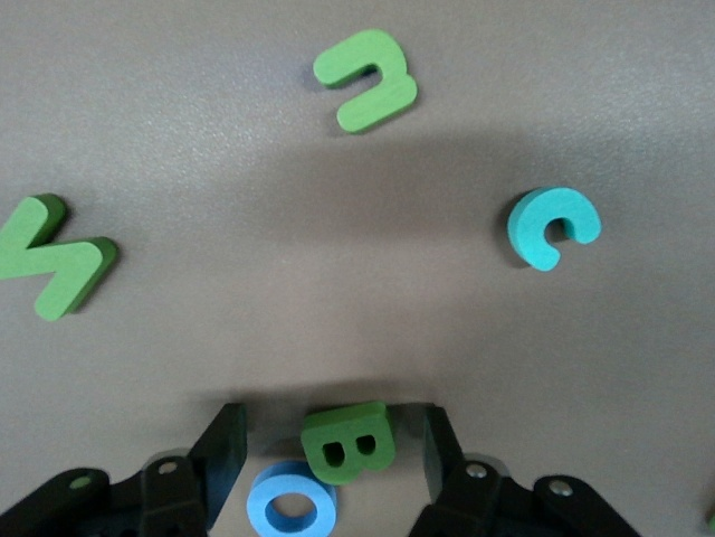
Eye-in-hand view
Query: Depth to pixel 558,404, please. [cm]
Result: 15.1
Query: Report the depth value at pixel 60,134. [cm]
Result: 13.2
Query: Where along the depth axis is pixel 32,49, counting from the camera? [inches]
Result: 5.0
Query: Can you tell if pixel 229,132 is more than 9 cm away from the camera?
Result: Yes.
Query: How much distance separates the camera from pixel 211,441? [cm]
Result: 12.9
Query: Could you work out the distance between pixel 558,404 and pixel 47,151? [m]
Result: 0.187
